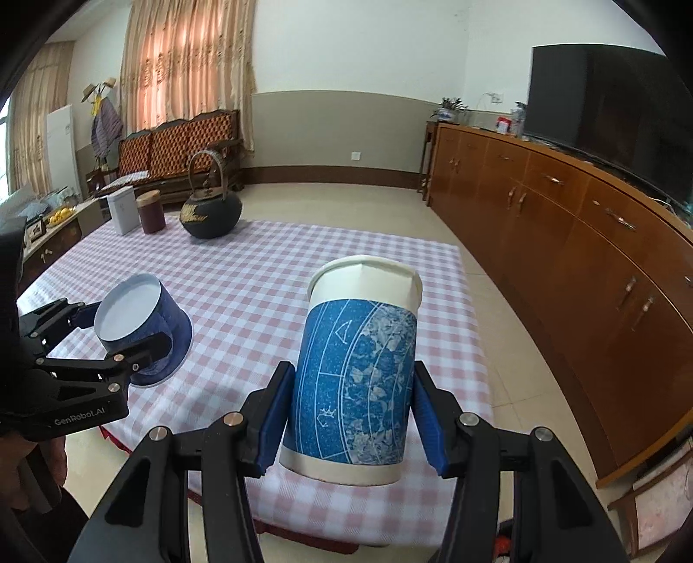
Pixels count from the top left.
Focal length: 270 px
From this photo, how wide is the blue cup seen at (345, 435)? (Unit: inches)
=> approx. 1.7 in
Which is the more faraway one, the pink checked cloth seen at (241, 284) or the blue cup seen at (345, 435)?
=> the pink checked cloth
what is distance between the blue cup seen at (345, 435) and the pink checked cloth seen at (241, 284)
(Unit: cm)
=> approx. 35.8 cm
